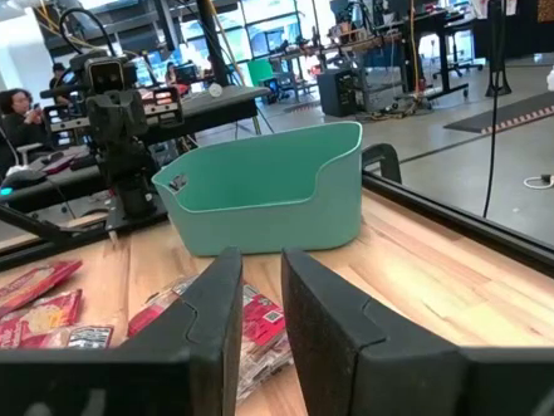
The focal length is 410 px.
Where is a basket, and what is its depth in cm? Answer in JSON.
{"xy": [261, 191], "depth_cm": 66.0}
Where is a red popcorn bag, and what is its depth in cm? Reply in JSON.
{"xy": [44, 277], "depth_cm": 58.2}
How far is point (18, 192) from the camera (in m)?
0.98
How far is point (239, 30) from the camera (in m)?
5.15
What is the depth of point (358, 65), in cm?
441.4
